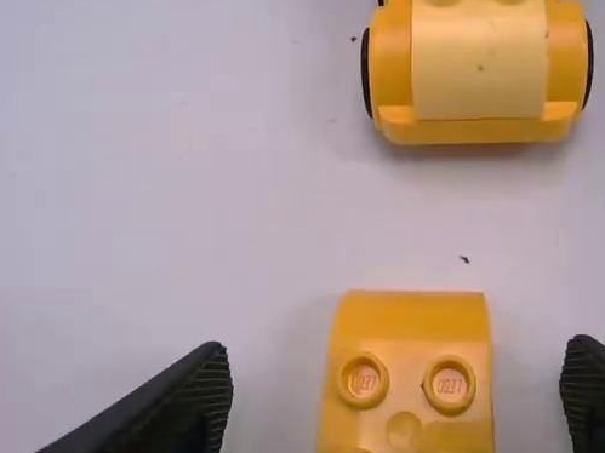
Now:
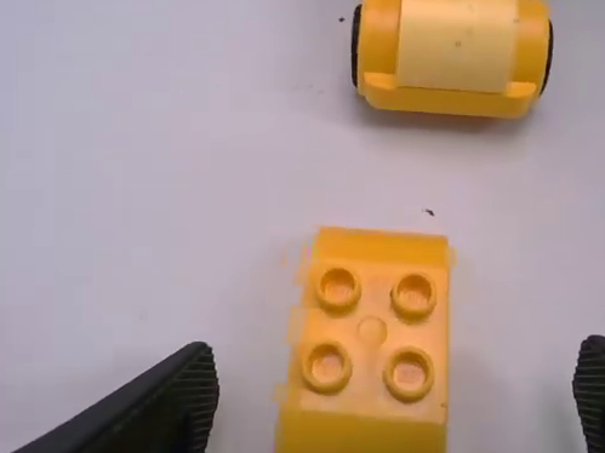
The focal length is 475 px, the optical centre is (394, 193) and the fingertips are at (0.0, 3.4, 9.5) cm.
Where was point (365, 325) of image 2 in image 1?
[396, 423]
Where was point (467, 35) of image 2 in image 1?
[490, 56]
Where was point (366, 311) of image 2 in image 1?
[396, 405]
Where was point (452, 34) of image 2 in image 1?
[473, 57]
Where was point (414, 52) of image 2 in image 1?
[431, 82]
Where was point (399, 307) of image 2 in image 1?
[433, 400]
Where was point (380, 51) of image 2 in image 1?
[393, 81]
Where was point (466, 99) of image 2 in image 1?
[496, 127]
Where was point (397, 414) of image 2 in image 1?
out of view
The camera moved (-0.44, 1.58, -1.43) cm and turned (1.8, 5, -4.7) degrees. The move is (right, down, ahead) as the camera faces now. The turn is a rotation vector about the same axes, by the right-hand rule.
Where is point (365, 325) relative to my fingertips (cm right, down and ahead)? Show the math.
Match in image 1: (396, 423)
Lens distortion: small
Corrected for the turn = (396, 423) rotated by (-1.8, -5, 4.7) degrees = (334, 441)
Disparity in y = 441 - 325 = 116 px
Pixels from centre = 441 - 193 = 248 px
Depth = (focal length * move down - pixels from centre * move ahead) / disparity = (475 * 1.58 - 248 * (-1.43)) / 116 = (750.5 - (-354.64)) / 116 = 1105.14 / 116 = 9.5 cm
Right of the camera = (x - centre x) * depth / focal length = (365 - 394) * 9.5 / 475 = -0.6 cm
Down from the camera = (y - centre y) * depth / focal length = (325 - 193) * 9.5 / 475 = 2.6 cm
From the fingertips = (right, down, depth) - fingertips = (-0.6, 2.6, 9.5) - (0.0, 3.4, 9.5) = (-0.6, -0.8, 0.0) cm
Is that point where the fingertips would close? yes
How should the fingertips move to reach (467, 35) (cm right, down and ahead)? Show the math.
Match in image 1: (490, 56)
Lens distortion: small
Corrected for the turn = (490, 56) rotated by (-1.8, -5, 4.7) degrees = (457, 80)
Disparity in y = 80 - 35 = 45 px
Pixels from centre = 80 - 193 = -113 px
Depth = (focal length * move down - pixels from centre * move ahead) / disparity = (475 * 1.58 - (-113) * (-1.43)) / 45 = (750.5 - 161.59) / 45 = 588.91 / 45 = 13.1 cm
Right of the camera = (x - centre x) * depth / focal length = (467 - 394) * 13.1 / 475 = 2.0 cm
Down from the camera = (y - centre y) * depth / focal length = (35 - 193) * 13.1 / 475 = -4.4 cm
From the fingertips = (right, down, depth) - fingertips = (2.0, -4.4, 13.1) - (0.0, 3.4, 9.5) = (2.0, -7.8, 3.6) cm
Is that point where the fingertips would close? no
